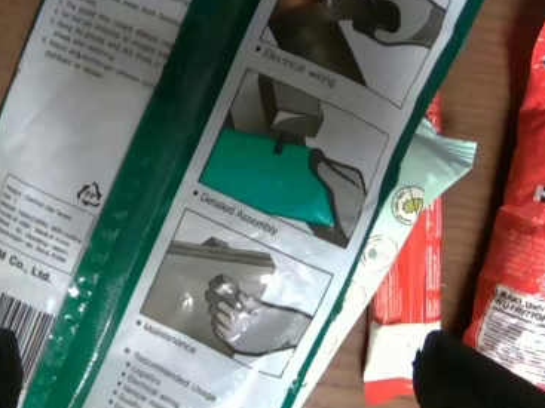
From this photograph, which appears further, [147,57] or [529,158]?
[529,158]

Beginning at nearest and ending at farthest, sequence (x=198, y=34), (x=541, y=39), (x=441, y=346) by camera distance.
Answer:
1. (x=441, y=346)
2. (x=198, y=34)
3. (x=541, y=39)

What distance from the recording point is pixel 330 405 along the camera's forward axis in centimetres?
20.5

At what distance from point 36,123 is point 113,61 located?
0.03m

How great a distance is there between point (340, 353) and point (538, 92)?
0.12m

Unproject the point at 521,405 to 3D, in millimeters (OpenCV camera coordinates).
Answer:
(34, 28, 71)

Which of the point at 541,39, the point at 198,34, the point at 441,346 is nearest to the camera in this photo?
the point at 441,346

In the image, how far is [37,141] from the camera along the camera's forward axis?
0.494 ft

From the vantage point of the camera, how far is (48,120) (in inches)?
5.90

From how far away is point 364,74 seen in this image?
149mm

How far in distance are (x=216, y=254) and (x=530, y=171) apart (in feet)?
0.38

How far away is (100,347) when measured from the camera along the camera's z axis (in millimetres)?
156

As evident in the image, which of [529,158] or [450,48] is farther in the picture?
[529,158]

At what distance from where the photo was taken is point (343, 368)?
20.2 cm

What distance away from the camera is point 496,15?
191mm

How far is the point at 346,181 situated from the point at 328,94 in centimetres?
2.7

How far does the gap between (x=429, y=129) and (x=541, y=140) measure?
3.8 cm

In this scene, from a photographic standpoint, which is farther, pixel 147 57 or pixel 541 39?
pixel 541 39

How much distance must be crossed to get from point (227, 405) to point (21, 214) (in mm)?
93

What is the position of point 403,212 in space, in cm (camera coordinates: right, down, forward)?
(4.2, 0.3, 16.3)

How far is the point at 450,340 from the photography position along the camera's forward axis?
0.09 metres

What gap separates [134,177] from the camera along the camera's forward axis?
0.15m

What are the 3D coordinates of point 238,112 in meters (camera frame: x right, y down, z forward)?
(-0.011, -0.028, 0.146)
